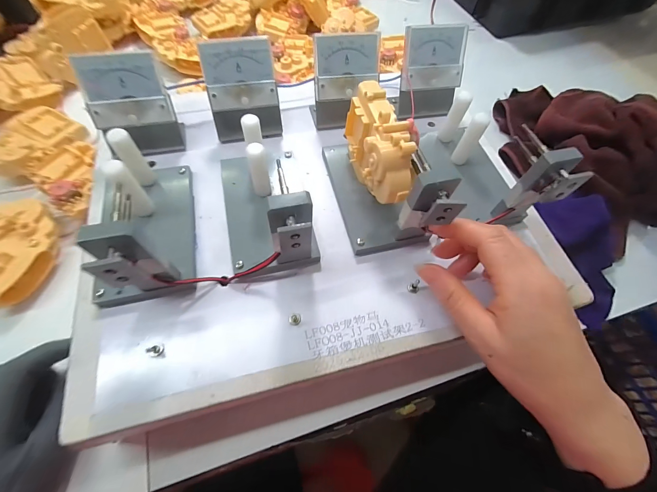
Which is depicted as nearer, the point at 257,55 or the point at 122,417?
the point at 122,417

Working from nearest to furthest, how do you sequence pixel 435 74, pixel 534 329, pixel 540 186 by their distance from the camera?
pixel 534 329, pixel 540 186, pixel 435 74

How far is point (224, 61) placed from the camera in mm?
269

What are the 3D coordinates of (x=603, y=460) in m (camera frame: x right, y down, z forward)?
(0.153, 0.119, 0.168)

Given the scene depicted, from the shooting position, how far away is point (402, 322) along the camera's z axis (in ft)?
0.76

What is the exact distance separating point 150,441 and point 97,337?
0.10 m

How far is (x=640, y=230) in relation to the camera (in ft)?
1.21

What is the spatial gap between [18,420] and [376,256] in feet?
0.93

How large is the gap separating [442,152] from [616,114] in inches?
9.61

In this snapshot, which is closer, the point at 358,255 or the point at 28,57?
the point at 358,255

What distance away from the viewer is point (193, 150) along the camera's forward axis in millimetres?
299

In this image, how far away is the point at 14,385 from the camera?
21.5 centimetres

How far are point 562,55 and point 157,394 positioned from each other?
0.76 meters

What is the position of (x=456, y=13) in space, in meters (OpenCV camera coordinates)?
(0.251, -0.457, 0.592)

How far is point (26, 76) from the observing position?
0.38 metres

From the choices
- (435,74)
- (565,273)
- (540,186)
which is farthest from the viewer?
(435,74)

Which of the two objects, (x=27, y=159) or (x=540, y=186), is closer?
(x=540, y=186)

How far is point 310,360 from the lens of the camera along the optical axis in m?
0.21

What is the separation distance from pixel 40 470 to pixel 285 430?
0.555 feet

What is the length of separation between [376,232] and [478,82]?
1.369 ft

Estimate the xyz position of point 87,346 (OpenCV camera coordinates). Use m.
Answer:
(-0.168, 0.070, 0.210)

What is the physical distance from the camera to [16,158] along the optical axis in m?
0.32

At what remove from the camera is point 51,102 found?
395 mm
